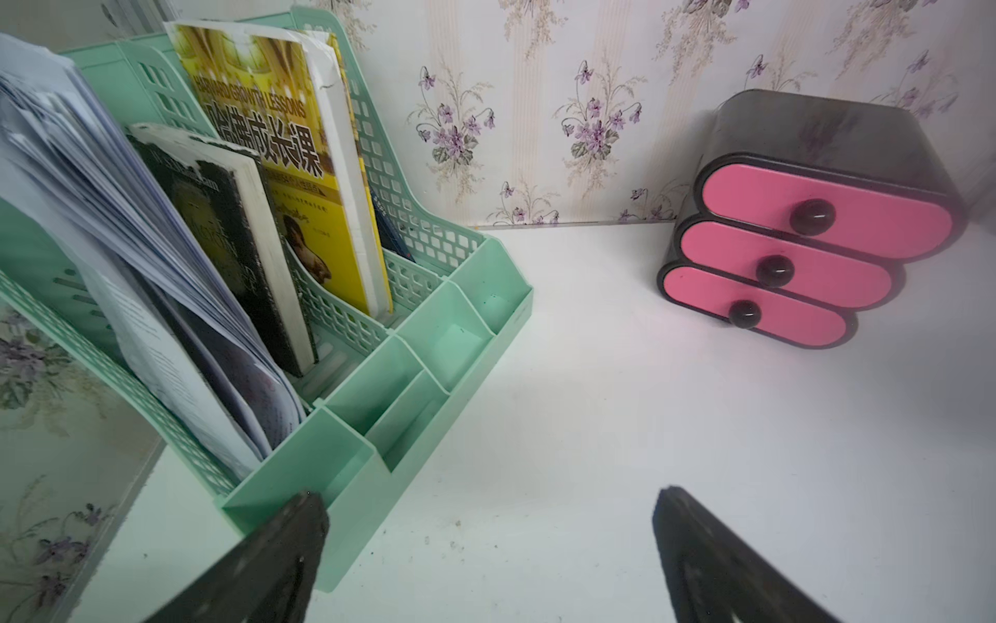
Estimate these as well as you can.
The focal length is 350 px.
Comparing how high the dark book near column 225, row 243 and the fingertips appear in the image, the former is higher.
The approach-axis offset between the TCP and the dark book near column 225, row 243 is 237 mm.
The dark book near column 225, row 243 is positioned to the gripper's left.
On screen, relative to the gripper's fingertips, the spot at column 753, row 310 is higher.
